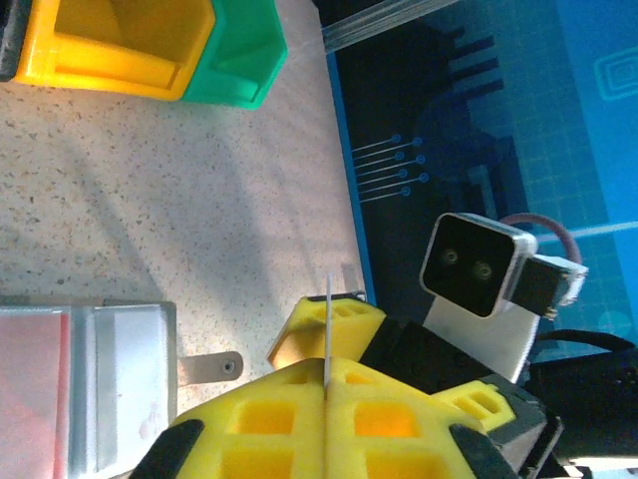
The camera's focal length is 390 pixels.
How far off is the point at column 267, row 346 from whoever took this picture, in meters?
Depth: 0.394 meters.

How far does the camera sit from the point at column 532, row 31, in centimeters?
68.9 centimeters, roughly.

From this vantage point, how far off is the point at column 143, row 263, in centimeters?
About 27.4 centimeters from the camera.

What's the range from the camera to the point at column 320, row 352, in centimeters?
Looks like 15.9 centimeters.

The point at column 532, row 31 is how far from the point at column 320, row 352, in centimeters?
They're about 77.6 centimeters apart.

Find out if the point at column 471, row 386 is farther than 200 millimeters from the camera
No

